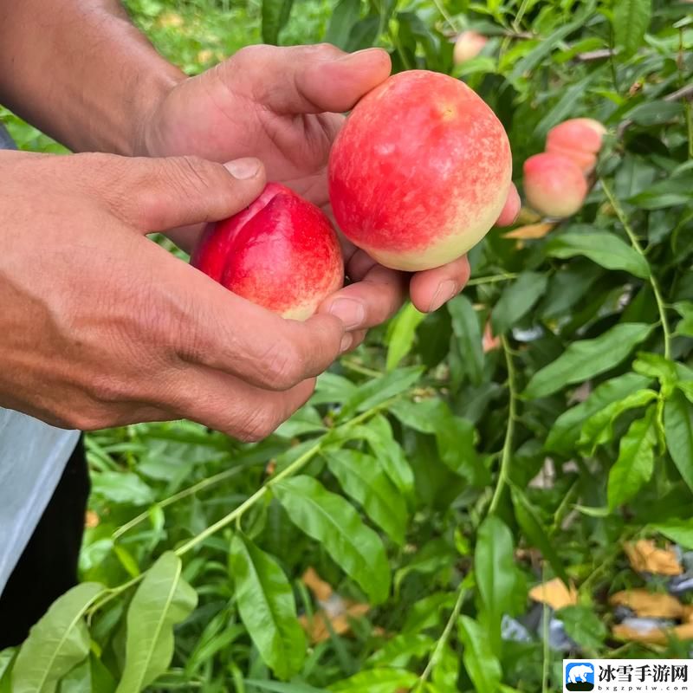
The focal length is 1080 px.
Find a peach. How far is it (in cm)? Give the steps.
Location: (418, 171)
Opposite edges: (391, 266), (446, 75)
Size in pixels = sqrt((446 - 391)**2 + (266 - 75)**2) = 199 px
True size ~ 8.6 cm
Depth = focal length * true size / size in pixels = 1080 * 8.6 / 199 = 46.7 cm
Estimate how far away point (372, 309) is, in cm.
50.6
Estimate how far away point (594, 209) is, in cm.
62.0
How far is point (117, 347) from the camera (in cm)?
42.6
